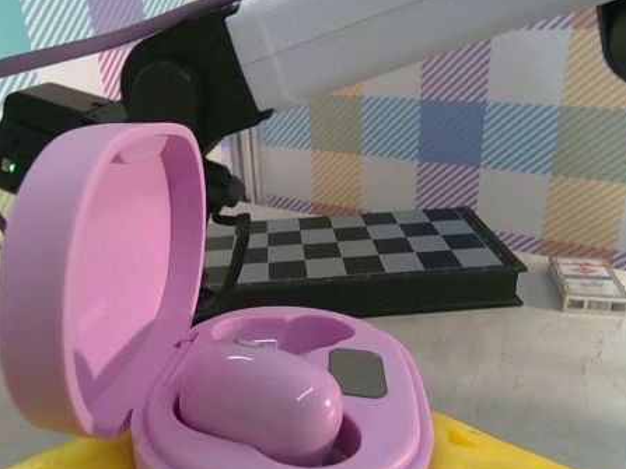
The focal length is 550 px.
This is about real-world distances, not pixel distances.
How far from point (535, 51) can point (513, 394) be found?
42.8 centimetres

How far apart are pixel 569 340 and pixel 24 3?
2.102 ft

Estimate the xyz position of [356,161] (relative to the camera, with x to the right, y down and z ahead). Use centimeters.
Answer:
(6.5, -11.1, 84.9)

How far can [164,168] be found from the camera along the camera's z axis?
0.322ft

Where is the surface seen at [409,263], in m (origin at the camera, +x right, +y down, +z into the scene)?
(0.100, 0.031, 0.580)

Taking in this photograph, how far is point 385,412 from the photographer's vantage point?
0.074m

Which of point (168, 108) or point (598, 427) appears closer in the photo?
point (168, 108)

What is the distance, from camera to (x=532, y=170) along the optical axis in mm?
727

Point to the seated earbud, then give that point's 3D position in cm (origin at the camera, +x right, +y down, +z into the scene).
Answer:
(261, 403), at (-0.6, 2.0, 6.6)

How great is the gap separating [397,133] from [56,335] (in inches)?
30.56

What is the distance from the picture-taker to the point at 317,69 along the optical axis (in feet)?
0.860

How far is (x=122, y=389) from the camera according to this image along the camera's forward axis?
8.1 cm

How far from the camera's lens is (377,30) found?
255 millimetres

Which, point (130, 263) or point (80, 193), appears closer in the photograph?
point (80, 193)

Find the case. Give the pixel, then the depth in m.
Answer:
[289, 465], 0.066 m

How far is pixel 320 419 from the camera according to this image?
0.066m

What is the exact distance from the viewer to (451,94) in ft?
2.438

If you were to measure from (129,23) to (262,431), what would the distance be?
0.726 m

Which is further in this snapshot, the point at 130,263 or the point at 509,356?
the point at 509,356
